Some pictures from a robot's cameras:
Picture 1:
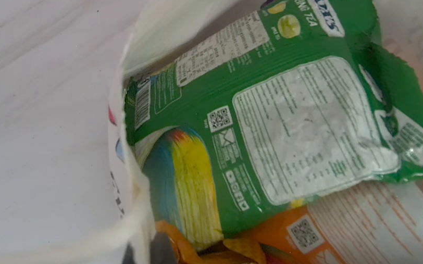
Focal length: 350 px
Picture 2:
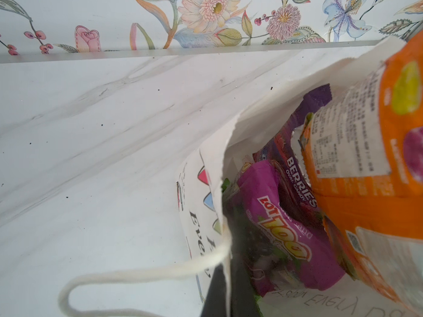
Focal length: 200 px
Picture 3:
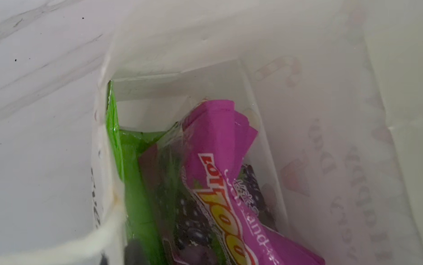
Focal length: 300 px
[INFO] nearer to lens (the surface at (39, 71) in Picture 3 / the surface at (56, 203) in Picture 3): the surface at (56, 203) in Picture 3
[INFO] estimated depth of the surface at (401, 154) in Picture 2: 7.8 centimeters
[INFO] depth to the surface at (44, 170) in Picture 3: 33.5 centimeters
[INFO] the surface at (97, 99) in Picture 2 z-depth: 41.0 centimeters
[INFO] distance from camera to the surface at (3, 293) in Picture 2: 29.7 centimeters
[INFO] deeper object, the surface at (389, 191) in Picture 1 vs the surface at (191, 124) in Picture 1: the surface at (191, 124) in Picture 1
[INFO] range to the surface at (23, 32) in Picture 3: 39.6 centimeters
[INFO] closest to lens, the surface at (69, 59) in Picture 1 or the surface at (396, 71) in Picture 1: the surface at (396, 71) in Picture 1
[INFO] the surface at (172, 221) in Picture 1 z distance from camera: 19.0 centimeters
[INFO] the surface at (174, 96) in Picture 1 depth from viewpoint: 21.7 centimeters
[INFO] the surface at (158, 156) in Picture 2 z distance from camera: 37.7 centimeters
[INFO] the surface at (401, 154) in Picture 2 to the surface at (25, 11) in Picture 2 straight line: 57.0 centimeters
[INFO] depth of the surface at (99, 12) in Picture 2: 40.9 centimeters
